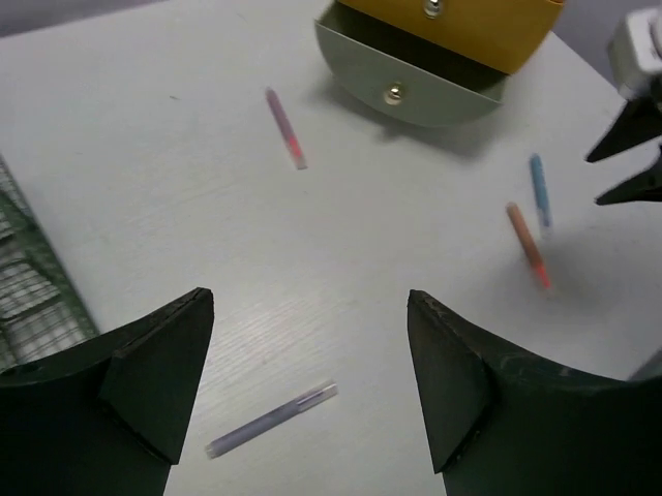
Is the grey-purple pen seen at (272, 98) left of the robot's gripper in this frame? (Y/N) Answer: Y
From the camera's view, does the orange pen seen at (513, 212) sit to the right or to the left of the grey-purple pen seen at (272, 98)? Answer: right
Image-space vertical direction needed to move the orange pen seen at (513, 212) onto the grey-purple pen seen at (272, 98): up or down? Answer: up
